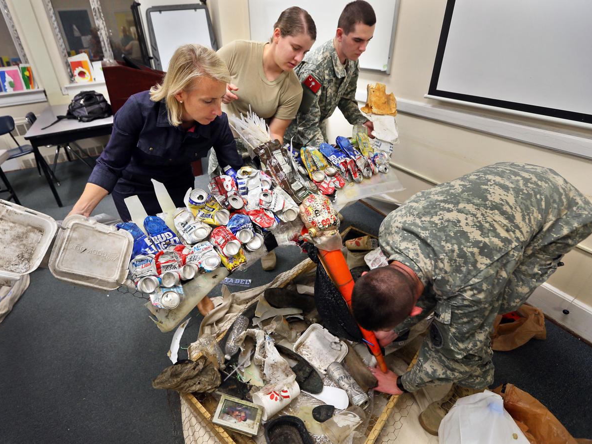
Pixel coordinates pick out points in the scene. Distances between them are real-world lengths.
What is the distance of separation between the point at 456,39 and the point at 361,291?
6.66 feet

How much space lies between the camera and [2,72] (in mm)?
3513

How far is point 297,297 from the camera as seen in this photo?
1.74 metres

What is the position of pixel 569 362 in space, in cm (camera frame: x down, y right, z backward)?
(83, 162, -186)

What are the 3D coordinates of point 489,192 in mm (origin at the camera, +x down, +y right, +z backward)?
(-115, 755, -1222)

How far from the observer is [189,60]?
3.75ft

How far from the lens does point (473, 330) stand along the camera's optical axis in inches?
43.4

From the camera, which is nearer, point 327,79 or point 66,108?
point 327,79

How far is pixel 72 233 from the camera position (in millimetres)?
1035

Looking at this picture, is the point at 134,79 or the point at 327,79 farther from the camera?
the point at 134,79

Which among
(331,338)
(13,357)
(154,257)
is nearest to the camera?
(154,257)

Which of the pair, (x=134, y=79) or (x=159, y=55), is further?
(x=159, y=55)

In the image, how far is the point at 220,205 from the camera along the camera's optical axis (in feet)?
4.72

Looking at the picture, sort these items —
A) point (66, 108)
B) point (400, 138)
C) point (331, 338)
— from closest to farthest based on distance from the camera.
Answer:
1. point (331, 338)
2. point (400, 138)
3. point (66, 108)

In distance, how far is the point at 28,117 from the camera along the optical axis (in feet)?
11.0

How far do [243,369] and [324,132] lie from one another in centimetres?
182

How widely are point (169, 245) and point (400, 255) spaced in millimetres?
909

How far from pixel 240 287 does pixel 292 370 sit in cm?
97

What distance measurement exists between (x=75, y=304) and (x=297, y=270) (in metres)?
1.58

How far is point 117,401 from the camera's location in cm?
163

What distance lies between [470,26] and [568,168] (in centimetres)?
108

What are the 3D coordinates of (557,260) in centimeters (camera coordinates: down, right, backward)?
(17, 114, -136)

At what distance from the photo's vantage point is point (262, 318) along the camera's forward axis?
5.43ft
